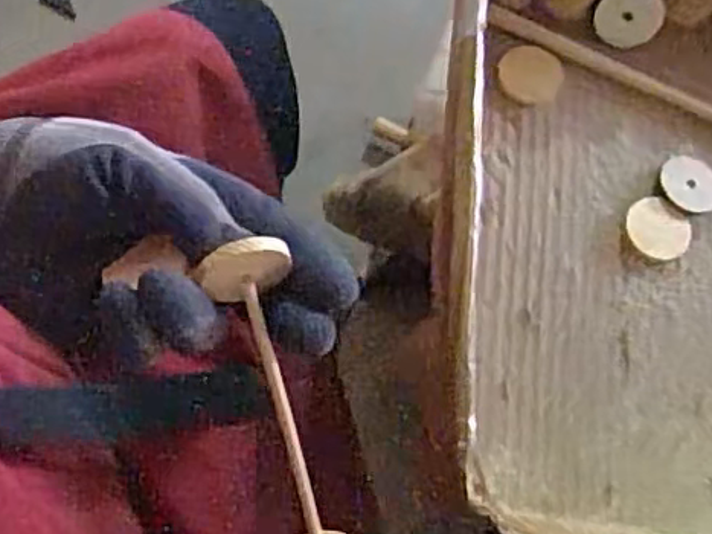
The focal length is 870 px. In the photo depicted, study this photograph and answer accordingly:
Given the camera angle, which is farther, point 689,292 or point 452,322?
point 689,292

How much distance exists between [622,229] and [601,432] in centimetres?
11.0

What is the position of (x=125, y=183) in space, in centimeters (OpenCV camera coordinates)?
(-8.4, -3.0, 30.9)

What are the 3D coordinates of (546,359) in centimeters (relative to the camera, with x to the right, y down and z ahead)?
(9.7, 4.7, 46.8)

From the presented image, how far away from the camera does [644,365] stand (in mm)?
474

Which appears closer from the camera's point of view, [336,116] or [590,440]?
[590,440]

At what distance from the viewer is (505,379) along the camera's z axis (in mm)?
464

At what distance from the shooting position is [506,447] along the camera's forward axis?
453mm

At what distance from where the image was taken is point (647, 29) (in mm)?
519

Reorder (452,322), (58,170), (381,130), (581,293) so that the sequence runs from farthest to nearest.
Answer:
1. (381,130)
2. (581,293)
3. (452,322)
4. (58,170)

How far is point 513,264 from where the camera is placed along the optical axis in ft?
1.581

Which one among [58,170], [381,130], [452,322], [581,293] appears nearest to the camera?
[58,170]

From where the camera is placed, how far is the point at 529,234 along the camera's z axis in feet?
1.603

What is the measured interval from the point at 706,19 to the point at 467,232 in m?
0.222

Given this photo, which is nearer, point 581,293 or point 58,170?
point 58,170

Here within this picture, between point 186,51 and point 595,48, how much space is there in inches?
9.93

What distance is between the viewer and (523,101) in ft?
1.656

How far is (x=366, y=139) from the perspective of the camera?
45.56 inches

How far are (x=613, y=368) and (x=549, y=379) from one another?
0.034 metres

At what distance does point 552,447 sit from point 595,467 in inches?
0.91

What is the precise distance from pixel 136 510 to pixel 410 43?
83.9 centimetres

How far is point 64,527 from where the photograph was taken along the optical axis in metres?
0.395

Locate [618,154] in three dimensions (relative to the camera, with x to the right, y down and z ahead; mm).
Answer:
(144, -63, 504)
